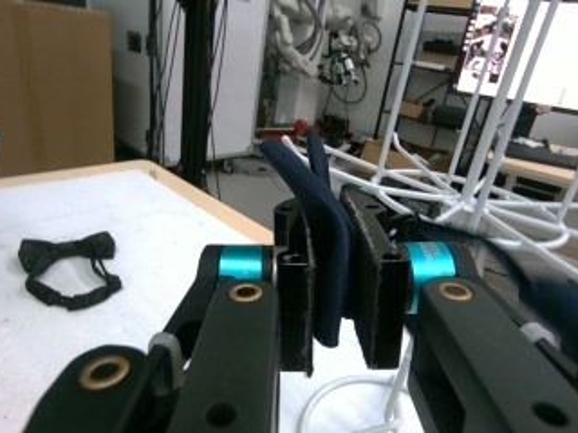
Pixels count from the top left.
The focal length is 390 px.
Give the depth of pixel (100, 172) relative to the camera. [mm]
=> Roughly 740 mm.
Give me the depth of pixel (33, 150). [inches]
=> Roughly 70.4 in.
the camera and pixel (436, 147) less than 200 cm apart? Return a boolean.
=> false
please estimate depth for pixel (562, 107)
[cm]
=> The depth is 141.1 cm.
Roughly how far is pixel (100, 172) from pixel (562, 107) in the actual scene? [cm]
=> I'd say 153.5 cm.
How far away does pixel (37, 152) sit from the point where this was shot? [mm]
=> Approximately 1801 mm.
